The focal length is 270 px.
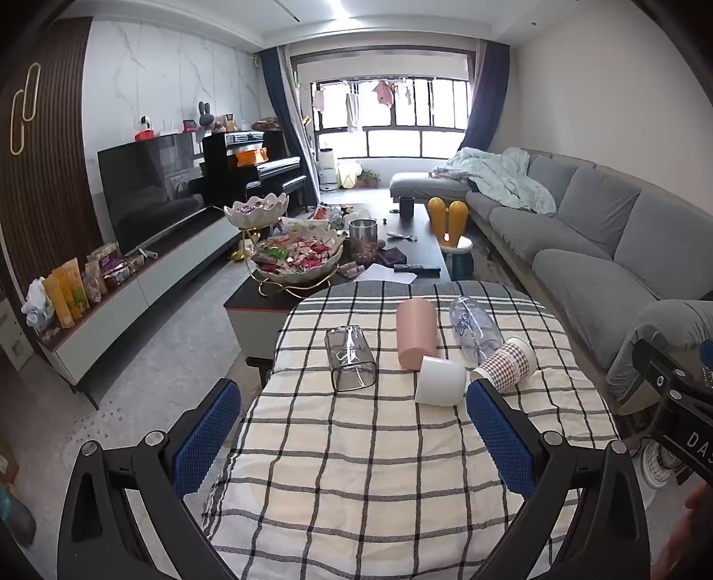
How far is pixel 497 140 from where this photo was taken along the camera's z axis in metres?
2.644

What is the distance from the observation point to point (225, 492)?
0.842ft

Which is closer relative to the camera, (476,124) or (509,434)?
(509,434)

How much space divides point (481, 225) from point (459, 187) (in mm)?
539

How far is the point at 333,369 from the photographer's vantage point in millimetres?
372

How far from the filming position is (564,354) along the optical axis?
0.408 m

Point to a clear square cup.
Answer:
[350,359]

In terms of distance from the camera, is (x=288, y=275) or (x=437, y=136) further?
(x=437, y=136)

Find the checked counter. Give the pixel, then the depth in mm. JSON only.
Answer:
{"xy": [401, 468], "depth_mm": 289}

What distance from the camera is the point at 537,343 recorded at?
443 millimetres

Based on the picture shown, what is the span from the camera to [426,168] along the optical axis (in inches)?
167.40

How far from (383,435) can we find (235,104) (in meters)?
3.455

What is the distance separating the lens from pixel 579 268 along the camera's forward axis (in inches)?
33.03

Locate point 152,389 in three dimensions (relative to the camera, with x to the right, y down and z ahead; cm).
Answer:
(-94.4, 40.4, 98.9)

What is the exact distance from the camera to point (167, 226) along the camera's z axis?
1682 millimetres

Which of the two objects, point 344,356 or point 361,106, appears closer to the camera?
point 344,356

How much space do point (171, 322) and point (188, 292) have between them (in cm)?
35.7

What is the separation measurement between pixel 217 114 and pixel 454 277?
107.78 inches

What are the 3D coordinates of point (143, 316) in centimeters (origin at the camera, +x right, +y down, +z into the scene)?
(-120.6, 7.6, 123.9)
